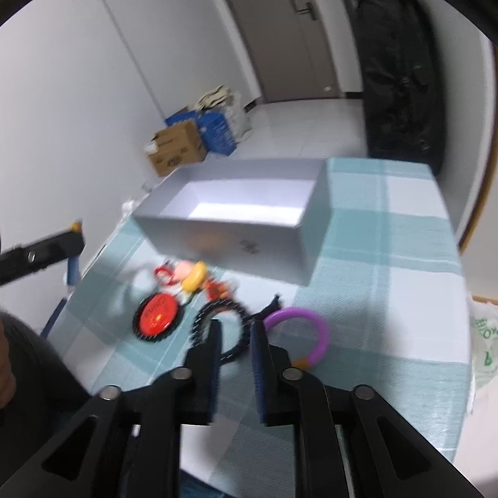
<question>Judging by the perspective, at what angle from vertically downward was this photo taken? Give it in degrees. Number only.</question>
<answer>47</answer>
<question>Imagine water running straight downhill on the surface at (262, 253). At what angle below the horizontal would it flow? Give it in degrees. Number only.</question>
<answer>90</answer>
